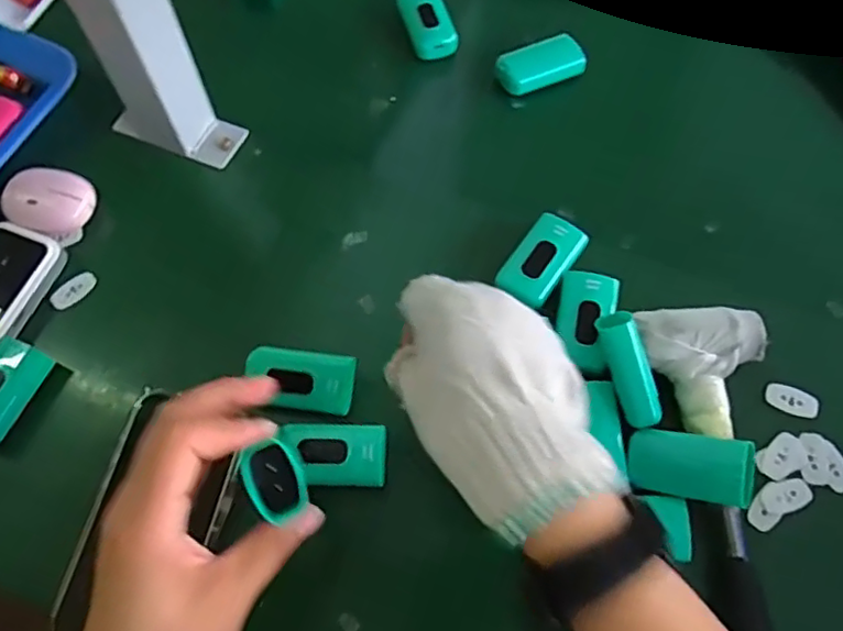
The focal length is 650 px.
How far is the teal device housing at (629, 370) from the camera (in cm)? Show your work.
Endpoints: (610, 314), (649, 427)
Actual span ≈ 7.1 cm
Apparent span = √((649 − 610)² + (427 − 314)²) = 120 px
Depth = focal length × actual span / apparent span = 650 × 7.1 / 120 = 38.5 cm
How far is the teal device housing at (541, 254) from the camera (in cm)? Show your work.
Endpoints: (570, 222), (514, 297)
Actual span ≈ 6.3 cm
Apparent span = √((570 − 514)² + (297 − 222)²) = 94 px
Depth = focal length × actual span / apparent span = 650 × 6.3 / 94 = 43.6 cm
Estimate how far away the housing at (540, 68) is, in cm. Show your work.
Endpoints: (497, 80), (583, 49)
Actual span ≈ 7.4 cm
Apparent span = √((583 − 497)² + (80 − 49)²) = 91 px
Depth = focal length × actual span / apparent span = 650 × 7.4 / 91 = 52.9 cm
